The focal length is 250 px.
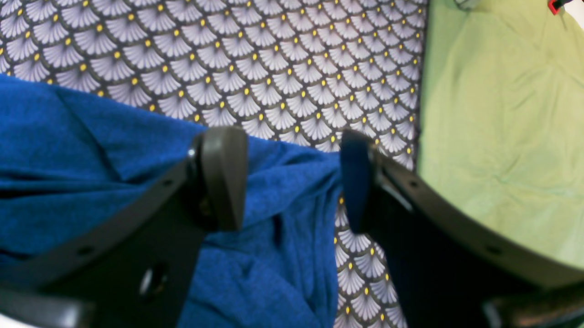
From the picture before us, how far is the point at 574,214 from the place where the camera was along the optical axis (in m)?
0.361

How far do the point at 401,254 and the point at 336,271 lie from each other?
6.89 inches

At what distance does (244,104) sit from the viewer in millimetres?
241

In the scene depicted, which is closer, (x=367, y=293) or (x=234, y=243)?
(x=234, y=243)

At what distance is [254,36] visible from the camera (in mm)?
258

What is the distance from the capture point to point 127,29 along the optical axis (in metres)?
0.221

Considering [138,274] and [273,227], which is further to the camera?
[273,227]

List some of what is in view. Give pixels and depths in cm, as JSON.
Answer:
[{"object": "blue T-shirt", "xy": [68, 150], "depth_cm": 18.2}, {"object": "patterned cloth", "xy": [273, 58], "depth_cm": 26.0}]

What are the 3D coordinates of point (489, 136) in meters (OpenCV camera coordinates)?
(0.262, -0.037, 0.330)

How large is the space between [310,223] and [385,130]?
140 mm

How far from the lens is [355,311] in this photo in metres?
0.238

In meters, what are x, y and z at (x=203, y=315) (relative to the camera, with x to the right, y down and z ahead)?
(-0.065, 0.110, 0.182)

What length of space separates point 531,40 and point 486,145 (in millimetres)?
237

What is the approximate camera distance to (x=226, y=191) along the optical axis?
86mm

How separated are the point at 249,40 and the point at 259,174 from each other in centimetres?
14.4

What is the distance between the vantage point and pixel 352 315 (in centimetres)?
23.6

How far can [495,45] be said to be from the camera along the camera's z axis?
1.210ft

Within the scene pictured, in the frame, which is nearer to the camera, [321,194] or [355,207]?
[355,207]
